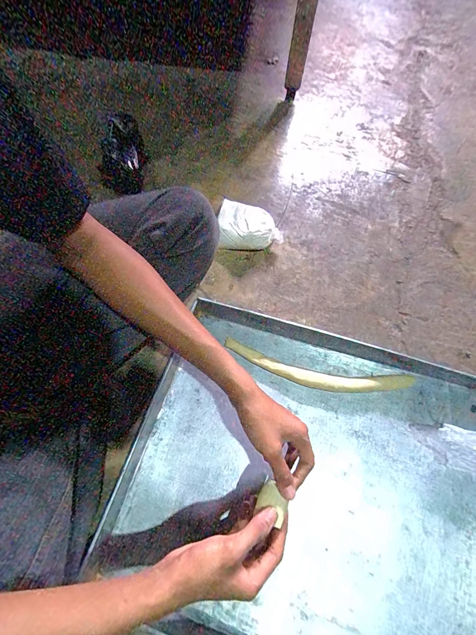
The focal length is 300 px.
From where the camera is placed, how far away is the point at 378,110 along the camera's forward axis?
2.509 feet

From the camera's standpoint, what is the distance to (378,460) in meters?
0.45

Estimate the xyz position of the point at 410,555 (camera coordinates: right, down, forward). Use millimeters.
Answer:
(231, 319, 404)

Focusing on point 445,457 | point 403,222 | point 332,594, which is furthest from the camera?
point 403,222

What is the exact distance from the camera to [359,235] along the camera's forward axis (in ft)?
2.02

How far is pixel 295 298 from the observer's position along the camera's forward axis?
564 millimetres

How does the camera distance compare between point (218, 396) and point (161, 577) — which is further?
point (218, 396)

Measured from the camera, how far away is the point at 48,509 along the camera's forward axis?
353mm

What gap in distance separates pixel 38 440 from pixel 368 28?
1352 mm

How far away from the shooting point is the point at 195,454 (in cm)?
45.5

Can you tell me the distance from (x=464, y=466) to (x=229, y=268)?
48.4 centimetres

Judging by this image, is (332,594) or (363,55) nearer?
(332,594)

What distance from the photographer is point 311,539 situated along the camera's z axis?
0.41 metres

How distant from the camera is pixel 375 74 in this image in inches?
32.11

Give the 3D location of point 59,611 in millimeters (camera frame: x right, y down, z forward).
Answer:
(-160, 263, 269)

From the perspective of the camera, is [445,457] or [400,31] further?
[400,31]

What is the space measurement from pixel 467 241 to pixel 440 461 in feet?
1.39

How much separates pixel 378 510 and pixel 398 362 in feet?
0.73

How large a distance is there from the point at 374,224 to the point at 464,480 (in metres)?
0.47

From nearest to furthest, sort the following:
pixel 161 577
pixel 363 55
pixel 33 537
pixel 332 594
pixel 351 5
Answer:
pixel 161 577
pixel 33 537
pixel 332 594
pixel 363 55
pixel 351 5

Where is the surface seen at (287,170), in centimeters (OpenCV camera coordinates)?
(11.4, -33.8, 69.3)

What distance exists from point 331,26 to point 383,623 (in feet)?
4.40

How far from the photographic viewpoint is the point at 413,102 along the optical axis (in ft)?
2.52
